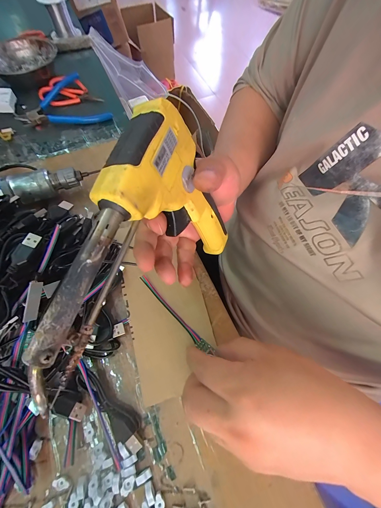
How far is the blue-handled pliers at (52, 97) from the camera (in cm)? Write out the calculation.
Edges: (14, 117), (112, 114)
Actual span across the line of sight: about 17.3 cm
Apparent span = sqrt((112 - 14)^2 + (117 - 114)^2) = 98 px
Focal length: about 220 px
Distance from the camera = focal length * actual span / apparent span = 220 * 17.3 / 98 = 38.8 cm
